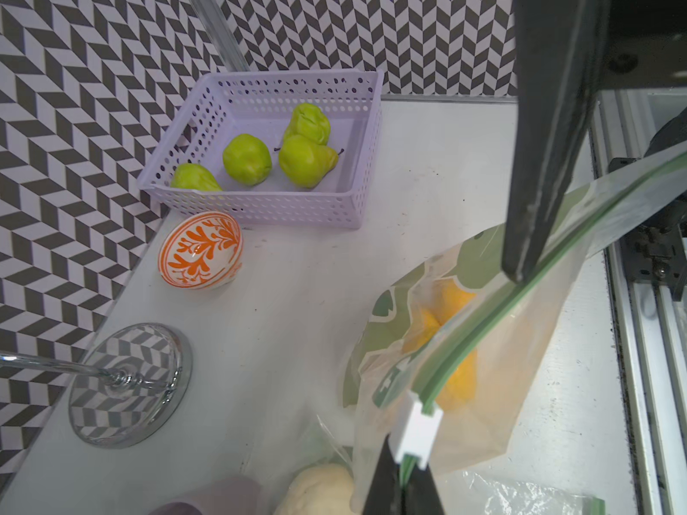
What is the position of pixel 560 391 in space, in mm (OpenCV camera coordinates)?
(244, 141, 285)

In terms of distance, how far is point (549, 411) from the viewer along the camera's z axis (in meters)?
0.28

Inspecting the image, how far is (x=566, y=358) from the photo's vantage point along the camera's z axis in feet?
0.97

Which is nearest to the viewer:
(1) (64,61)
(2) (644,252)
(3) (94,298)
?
(2) (644,252)

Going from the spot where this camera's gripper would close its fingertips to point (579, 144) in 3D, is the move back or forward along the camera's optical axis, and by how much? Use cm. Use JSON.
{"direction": "back", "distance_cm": 2.5}

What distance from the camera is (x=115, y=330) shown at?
1.536ft

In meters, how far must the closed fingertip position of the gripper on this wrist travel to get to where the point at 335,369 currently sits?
0.28

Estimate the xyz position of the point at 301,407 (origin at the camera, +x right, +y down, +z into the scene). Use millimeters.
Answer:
(-49, 170, 349)

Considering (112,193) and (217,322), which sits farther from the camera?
(112,193)

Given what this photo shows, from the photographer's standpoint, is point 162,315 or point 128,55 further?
point 128,55

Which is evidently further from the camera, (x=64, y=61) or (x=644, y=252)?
(x=64, y=61)

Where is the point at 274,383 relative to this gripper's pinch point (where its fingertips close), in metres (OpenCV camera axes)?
(-0.098, 0.094, 0.278)

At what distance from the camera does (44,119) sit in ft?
1.40

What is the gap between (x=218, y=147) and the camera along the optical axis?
0.59 meters

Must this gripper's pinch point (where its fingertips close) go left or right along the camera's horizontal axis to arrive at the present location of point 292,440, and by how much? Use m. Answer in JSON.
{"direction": "left", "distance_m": 0.072}

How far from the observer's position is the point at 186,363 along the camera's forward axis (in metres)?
0.40

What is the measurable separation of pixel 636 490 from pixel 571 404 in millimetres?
86

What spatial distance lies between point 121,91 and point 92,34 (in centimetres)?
6.1

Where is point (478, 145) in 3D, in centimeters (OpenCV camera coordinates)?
(23.0, -17.5, 46.7)

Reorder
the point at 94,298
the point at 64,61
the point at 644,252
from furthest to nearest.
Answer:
the point at 94,298 → the point at 64,61 → the point at 644,252

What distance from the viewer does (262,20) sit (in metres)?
0.60

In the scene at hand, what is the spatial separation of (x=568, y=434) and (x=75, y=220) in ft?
2.19

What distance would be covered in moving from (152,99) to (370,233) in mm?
417

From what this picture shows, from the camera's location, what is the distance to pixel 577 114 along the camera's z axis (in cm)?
5.9

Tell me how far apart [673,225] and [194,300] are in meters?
0.64

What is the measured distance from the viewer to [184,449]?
36.3cm
